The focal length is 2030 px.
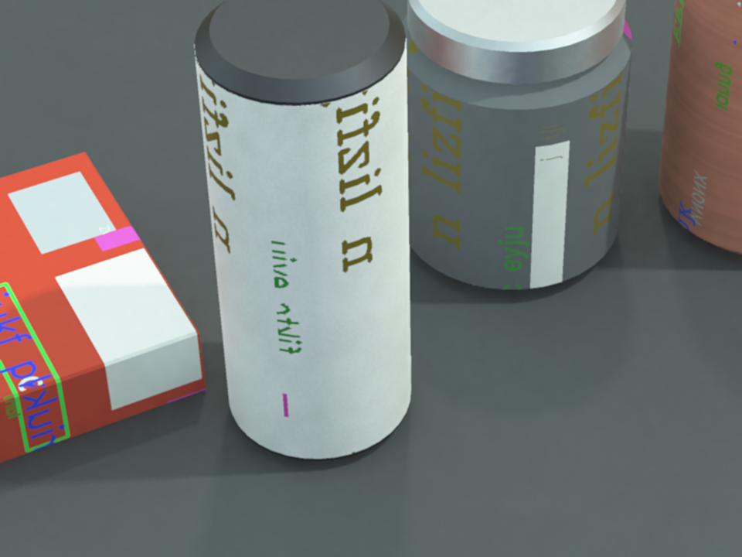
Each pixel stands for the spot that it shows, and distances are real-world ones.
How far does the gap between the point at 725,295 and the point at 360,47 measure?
18.1 centimetres

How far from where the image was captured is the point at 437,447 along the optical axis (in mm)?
581

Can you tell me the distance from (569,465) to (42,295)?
0.531 feet

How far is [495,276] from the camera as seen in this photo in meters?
0.62

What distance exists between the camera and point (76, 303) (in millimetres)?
594

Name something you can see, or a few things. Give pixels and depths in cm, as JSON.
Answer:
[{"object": "can", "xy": [309, 218], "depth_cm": 51.3}]

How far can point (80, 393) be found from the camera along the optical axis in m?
0.58

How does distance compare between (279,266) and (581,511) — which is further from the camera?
(581,511)

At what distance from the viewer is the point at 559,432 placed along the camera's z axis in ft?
1.92

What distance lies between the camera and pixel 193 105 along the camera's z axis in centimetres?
70.5

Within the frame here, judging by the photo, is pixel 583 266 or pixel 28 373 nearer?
pixel 28 373

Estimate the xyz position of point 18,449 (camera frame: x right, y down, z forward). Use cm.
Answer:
(-10.1, 4.9, 58.0)

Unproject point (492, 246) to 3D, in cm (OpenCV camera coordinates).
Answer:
(3.7, -1.0, 61.1)

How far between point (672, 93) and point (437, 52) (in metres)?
0.09

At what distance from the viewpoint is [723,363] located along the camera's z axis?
60.4cm

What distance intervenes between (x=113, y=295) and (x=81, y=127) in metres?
0.12

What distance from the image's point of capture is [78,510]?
567mm

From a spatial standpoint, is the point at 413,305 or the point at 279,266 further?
the point at 413,305
